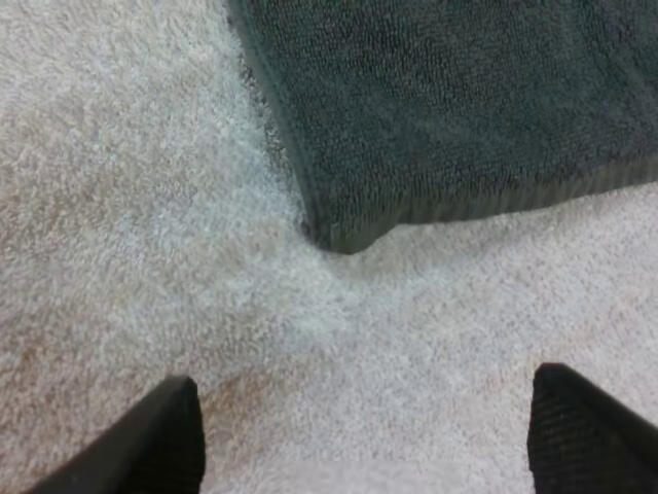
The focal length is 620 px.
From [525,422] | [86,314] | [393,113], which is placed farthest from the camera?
[525,422]

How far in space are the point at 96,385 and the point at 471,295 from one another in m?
0.141

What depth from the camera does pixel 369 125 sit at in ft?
0.745

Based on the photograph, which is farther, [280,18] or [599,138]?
[599,138]

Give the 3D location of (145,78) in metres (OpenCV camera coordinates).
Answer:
(-0.066, -0.060, 0.210)

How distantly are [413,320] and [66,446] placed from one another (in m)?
0.127

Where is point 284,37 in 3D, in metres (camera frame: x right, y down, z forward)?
(-0.021, -0.078, 0.223)

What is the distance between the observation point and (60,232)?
0.201 m

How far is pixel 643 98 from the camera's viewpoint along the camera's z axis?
0.883 feet

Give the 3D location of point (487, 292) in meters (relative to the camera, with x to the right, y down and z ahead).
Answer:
(0.058, 0.014, 0.251)

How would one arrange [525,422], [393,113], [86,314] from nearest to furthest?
[86,314] < [393,113] < [525,422]

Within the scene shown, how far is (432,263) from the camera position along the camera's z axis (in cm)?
24.3

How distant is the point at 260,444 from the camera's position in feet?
0.723

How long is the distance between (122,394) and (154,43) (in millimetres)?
117

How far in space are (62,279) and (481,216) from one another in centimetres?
15.3

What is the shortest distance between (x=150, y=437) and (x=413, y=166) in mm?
167

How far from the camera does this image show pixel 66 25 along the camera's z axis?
203 millimetres

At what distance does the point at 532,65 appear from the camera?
25.6cm

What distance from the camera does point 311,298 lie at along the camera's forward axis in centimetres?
22.7

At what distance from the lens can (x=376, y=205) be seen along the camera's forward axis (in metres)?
0.223

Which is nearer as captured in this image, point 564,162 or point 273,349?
point 273,349

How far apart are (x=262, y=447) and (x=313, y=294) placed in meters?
0.056

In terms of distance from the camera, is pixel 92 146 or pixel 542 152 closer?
pixel 92 146
